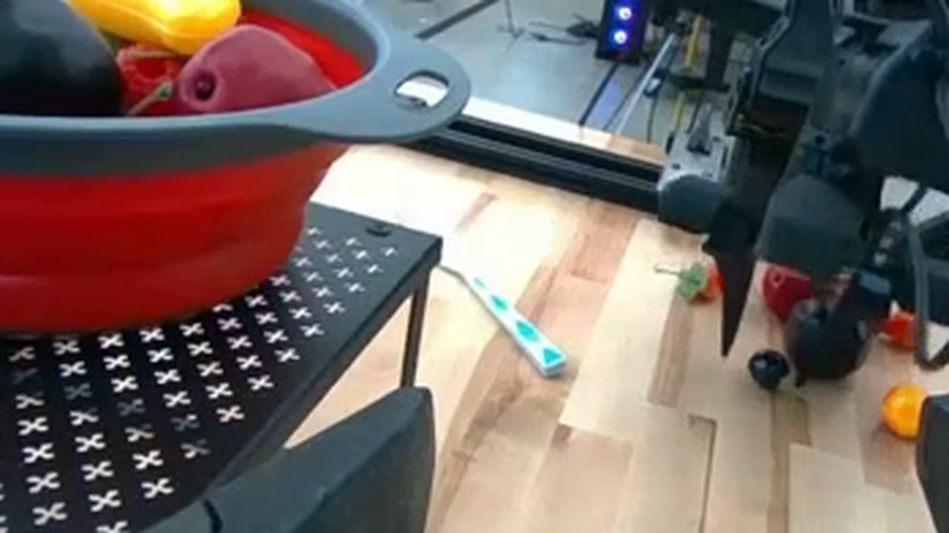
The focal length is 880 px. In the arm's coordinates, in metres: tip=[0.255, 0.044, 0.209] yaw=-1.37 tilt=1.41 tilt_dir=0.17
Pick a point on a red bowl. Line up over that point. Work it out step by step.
Red bowl: pixel (4, 248)
Going straight down, the gripper lands: below the image
Offset right in the image ≈ -0.142 m
Offset up in the image ≈ 0.093 m
Image right, in the arm's axes = (cos(yaw), sin(yaw)) = (cos(-1.37), sin(-1.37)) = (0.199, -0.980)
Image up, in the arm's axes = (-sin(yaw), cos(yaw)) = (0.980, 0.199)
Move = offset right × image right + offset up × image up = -0.142 × (0.199, -0.980) + 0.093 × (0.980, 0.199) = (0.063, 0.158) m
New position = tip + move = (0.255, 0.044) + (0.063, 0.158) = (0.318, 0.202) m
Length of the move = √(0.063² + 0.158²) = 0.170 m
Already lined up (within 0.02 m)? 0.170 ≥ 0.02, so no
